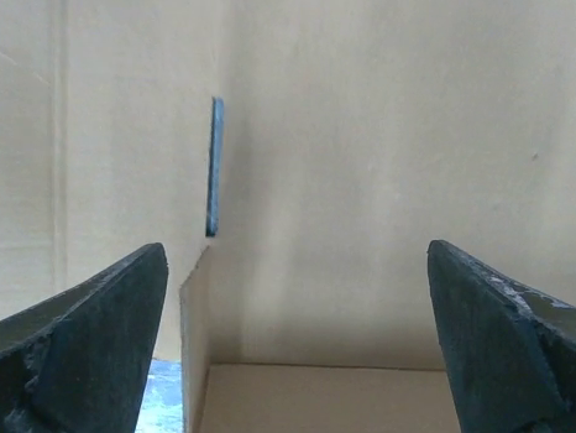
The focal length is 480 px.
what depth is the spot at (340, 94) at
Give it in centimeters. 20.1
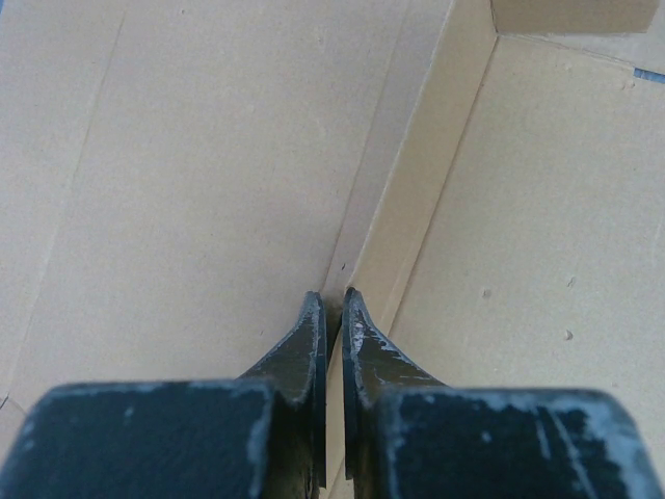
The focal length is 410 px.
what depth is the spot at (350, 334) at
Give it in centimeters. 10.2
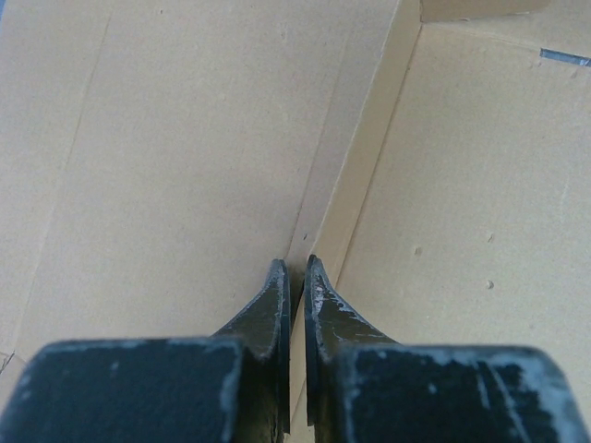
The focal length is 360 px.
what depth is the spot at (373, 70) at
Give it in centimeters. 15.0
